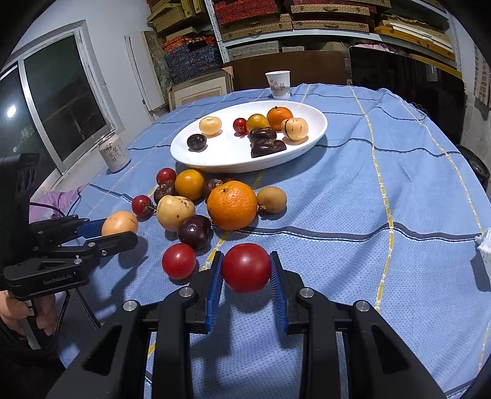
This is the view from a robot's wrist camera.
If you scatter-plot the objects' pixel coordinates on matplotlib's default y-up axes without inverting them, which of the paper cup or the round orange-yellow fruit located at 232,203 is plotted higher?
the round orange-yellow fruit

Would the paper cup have a bigger row number than the round orange-yellow fruit located at 232,203 in an image array where row 0 is the top?
no

